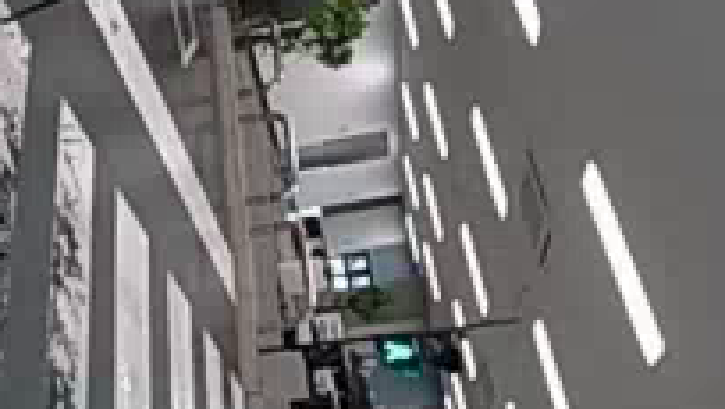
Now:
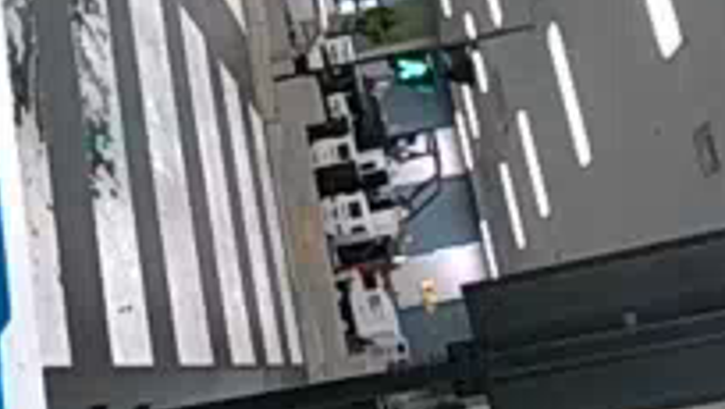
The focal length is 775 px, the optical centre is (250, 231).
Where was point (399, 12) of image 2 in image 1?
[391, 293]
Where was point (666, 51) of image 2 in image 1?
[650, 360]
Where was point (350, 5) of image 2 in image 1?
[342, 282]
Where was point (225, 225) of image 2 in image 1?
out of view
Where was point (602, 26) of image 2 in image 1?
[586, 327]
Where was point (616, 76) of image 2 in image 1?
[603, 378]
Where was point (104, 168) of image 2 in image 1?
out of view
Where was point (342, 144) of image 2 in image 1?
out of view
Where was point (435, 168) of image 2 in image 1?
out of view
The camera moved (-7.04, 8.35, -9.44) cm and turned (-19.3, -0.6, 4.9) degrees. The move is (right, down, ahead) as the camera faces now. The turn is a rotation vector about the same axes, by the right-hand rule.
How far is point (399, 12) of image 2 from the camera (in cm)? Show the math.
Match in image 1: (391, 293)
Lens distortion: small
With the camera's turn undone = (391, 293) rotated by (19.3, 0.6, -4.9) degrees = (398, 14)
Shift in y = 14 - 12 = 2 px, too small to triangulate
Depth by eye ≈ 758.9 cm
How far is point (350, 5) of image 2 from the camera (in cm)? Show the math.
Match in image 1: (342, 282)
Lens distortion: small
With the camera's turn undone = (342, 282) rotated by (19.3, 0.6, -4.9) degrees = (347, 7)
Shift in x = 347 - 350 = -3 px, too small to triangulate
Depth by eye ≈ 772.6 cm
